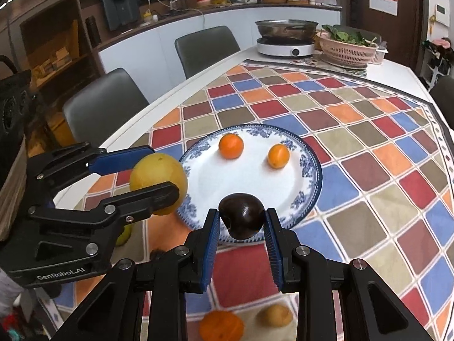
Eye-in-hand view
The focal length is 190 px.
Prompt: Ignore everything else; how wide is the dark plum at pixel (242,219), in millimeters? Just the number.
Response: 26

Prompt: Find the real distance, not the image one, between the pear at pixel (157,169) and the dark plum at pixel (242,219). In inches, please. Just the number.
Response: 2.7

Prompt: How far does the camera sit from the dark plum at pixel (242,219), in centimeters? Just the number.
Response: 10.7

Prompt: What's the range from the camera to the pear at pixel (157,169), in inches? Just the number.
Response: 5.0

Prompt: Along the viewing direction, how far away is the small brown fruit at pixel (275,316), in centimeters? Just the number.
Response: 13.2

